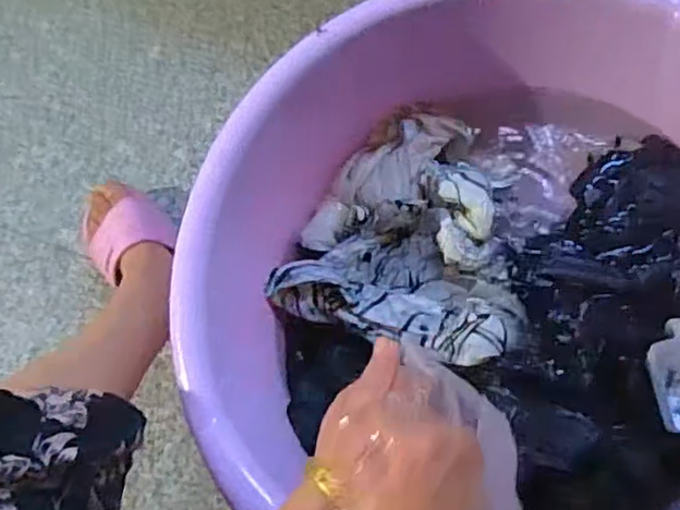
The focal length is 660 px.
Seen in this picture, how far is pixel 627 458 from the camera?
1.856ft

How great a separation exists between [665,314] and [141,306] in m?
0.505

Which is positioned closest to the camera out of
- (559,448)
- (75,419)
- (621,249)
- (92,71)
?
(75,419)

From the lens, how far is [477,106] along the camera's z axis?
699 mm

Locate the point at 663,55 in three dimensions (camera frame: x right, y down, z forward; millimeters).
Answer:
(305, -189, 594)

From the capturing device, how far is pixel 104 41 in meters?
0.919

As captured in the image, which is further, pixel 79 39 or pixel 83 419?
pixel 79 39

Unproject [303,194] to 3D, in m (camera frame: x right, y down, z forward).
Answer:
(-0.035, -0.062, 0.680)

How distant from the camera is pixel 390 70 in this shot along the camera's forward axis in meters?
0.645

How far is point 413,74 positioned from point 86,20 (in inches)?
20.30

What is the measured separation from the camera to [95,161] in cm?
85.5

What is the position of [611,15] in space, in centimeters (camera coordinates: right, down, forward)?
(25.7, -22.5, 59.6)

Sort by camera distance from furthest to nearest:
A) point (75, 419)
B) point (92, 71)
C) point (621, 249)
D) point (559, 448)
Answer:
point (92, 71) → point (621, 249) → point (559, 448) → point (75, 419)

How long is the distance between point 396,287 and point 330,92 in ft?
0.663

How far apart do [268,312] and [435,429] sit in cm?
34.2

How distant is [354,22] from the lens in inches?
23.98

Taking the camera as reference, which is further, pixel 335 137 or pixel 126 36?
pixel 126 36

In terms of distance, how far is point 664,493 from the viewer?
580 mm

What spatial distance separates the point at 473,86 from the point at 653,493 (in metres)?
0.431

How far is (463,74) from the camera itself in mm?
671

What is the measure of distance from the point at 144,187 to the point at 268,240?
10.06 inches

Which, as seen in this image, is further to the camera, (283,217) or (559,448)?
(283,217)

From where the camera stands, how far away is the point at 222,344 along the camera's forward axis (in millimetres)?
568
